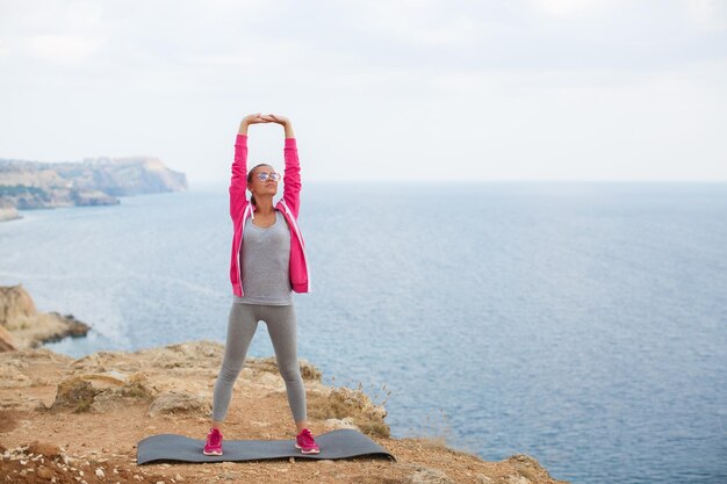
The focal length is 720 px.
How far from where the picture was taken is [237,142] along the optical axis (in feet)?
21.4

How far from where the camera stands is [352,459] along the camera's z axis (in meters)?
7.05

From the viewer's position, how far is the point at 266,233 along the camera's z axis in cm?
636

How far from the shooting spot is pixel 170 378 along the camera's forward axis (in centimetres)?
1078

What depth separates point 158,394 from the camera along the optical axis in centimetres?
966

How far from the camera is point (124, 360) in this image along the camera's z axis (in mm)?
14078

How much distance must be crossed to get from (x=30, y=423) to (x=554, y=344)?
121 feet

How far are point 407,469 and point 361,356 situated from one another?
103 feet

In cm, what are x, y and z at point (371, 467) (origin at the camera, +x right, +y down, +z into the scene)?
(7, 214, 688)

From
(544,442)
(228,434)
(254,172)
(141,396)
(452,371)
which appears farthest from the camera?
(452,371)

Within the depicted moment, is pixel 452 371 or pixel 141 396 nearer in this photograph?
pixel 141 396

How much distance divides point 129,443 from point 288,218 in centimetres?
314

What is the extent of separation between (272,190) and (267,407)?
163 inches

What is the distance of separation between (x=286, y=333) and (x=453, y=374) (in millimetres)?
29998

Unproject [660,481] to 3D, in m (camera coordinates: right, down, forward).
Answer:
(9.52, 7.67, 23.19)

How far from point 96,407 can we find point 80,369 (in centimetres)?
406

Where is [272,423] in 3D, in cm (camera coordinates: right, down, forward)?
(-110, 219, 875)

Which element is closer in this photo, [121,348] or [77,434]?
[77,434]

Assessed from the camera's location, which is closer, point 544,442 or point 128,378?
point 128,378

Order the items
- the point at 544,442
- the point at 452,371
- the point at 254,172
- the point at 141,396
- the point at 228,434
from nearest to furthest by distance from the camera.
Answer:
the point at 254,172 → the point at 228,434 → the point at 141,396 → the point at 544,442 → the point at 452,371

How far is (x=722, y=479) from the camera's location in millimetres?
23359

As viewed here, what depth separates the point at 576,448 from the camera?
86.4 feet

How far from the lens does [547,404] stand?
102 ft
